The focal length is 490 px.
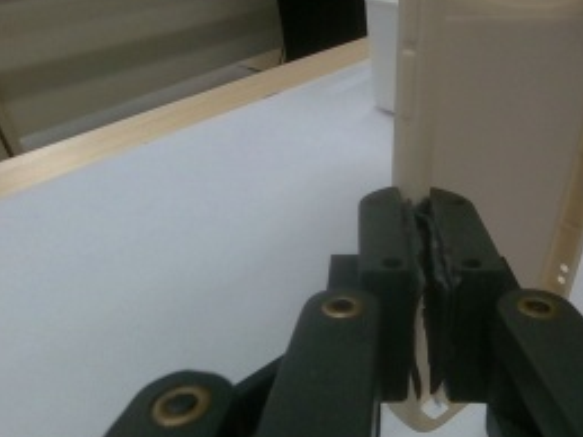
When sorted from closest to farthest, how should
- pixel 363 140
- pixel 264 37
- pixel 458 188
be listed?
1. pixel 458 188
2. pixel 363 140
3. pixel 264 37

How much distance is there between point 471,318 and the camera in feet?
0.25

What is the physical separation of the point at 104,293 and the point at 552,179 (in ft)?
0.72

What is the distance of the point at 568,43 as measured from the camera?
0.13 metres

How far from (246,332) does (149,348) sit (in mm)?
43

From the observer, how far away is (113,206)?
33.1cm

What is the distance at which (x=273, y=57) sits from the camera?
1.86 meters

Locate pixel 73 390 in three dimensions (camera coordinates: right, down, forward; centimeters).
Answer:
(-9.0, 7.2, 22.3)

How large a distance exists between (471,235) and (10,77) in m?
1.49

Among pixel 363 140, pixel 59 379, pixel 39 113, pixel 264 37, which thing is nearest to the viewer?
pixel 59 379

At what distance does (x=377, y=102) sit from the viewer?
0.40 metres

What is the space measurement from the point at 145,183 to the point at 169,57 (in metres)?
1.35

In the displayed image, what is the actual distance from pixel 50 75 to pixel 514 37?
1.48 metres

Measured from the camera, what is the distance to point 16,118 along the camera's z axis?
4.543ft

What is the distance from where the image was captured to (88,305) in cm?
26.2

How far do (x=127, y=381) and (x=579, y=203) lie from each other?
0.646ft

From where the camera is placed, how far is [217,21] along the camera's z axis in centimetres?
163.7

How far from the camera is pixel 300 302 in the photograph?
0.25 m

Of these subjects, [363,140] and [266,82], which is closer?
[363,140]

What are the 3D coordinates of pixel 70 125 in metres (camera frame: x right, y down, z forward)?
(-0.617, -0.268, 1.484)

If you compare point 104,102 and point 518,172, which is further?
point 104,102

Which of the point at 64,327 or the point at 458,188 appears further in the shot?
the point at 64,327

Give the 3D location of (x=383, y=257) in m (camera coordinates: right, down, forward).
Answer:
(0.016, 0.007, 0.081)
